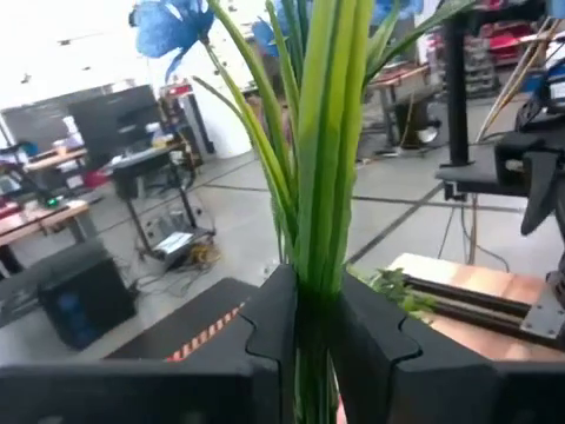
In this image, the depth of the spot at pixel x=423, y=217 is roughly 9.7 ft.
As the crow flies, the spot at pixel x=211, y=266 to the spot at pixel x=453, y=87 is 8.3 ft.
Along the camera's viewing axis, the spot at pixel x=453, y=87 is 3.2 ft out.
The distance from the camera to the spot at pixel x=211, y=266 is 10.3 ft.
